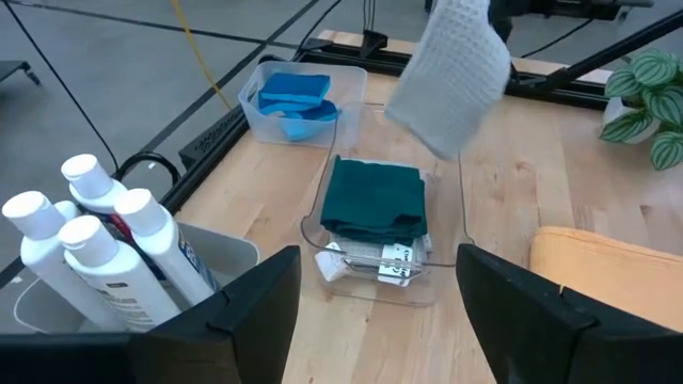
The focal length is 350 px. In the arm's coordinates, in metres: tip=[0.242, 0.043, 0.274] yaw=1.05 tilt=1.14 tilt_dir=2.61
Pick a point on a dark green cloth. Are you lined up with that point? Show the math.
Dark green cloth: pixel (374, 207)
Spot straight below the gripper: below the picture
Gap right in the picture ≈ 0.032 m
Gap up in the picture ≈ 0.222 m
Picture right, in the arm's axes = (cos(yaw), sin(yaw)) = (cos(1.05), sin(1.05)) = (0.498, 0.867)
Picture up, in the arm's axes = (-sin(yaw), cos(yaw)) = (-0.867, 0.498)
Move = gap right × picture right + gap up × picture up = 0.032 × (0.498, 0.867) + 0.222 × (-0.867, 0.498) = (-0.177, 0.138) m
Goal = tip + move = (0.242, 0.043) + (-0.177, 0.138) = (0.065, 0.181) m
Distance to move = √((-0.177)² + 0.138²) = 0.224 m
Lined up (within 0.02 m)? 0.224 ≥ 0.02, so no
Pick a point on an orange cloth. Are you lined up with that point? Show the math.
Orange cloth: pixel (624, 273)
Spot straight below the gripper: below the picture
Gap right in the picture ≈ 0.318 m
Gap up in the picture ≈ 0.153 m
Picture right, in the arm's axes = (cos(yaw), sin(yaw)) = (cos(1.05), sin(1.05)) = (0.498, 0.867)
Picture up, in the arm's axes = (-sin(yaw), cos(yaw)) = (-0.867, 0.498)
Move = gap right × picture right + gap up × picture up = 0.318 × (0.498, 0.867) + 0.153 × (-0.867, 0.498) = (0.026, 0.352) m
Goal = tip + move = (0.242, 0.043) + (0.026, 0.352) = (0.268, 0.395) m
Distance to move = √(0.026² + 0.352²) = 0.353 m
Lined up (within 0.02 m)? 0.353 ≥ 0.02, so no
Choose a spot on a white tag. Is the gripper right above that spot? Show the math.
White tag: pixel (397, 252)
Spot straight below the gripper: below the picture
Gap right in the picture ≈ 0.059 m
Gap up in the picture ≈ 0.179 m
Picture right, in the arm's axes = (cos(yaw), sin(yaw)) = (cos(1.05), sin(1.05)) = (0.498, 0.867)
Picture up, in the arm's axes = (-sin(yaw), cos(yaw)) = (-0.867, 0.498)
Move = gap right × picture right + gap up × picture up = 0.059 × (0.498, 0.867) + 0.179 × (-0.867, 0.498) = (-0.126, 0.140) m
Goal = tip + move = (0.242, 0.043) + (-0.126, 0.140) = (0.116, 0.183) m
Distance to move = √((-0.126)² + 0.140²) = 0.188 m
Lined up (within 0.02 m)? 0.188 ≥ 0.02, so no
